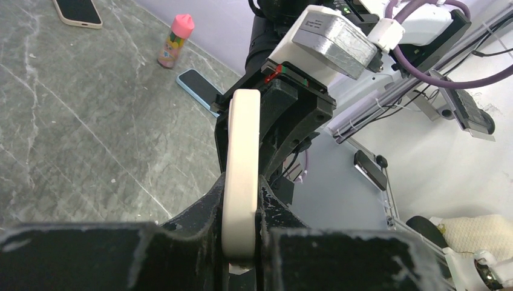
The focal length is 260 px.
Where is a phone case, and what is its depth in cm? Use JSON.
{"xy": [184, 86], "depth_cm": 61.4}
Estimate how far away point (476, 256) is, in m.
0.820
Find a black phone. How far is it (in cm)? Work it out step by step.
Location: (368, 168)
Edges: (354, 154), (386, 186)
Size in pixels = √((386 - 354)² + (186 - 154)²) = 45 px
Actual size ≈ 15.8 cm
Distance = focal length × actual size / size in pixels = 260 × 15.8 / 45 = 91.3 cm
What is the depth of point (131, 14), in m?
0.656
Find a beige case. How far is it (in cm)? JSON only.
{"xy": [72, 22], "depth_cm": 52.4}
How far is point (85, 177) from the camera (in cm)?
39.0
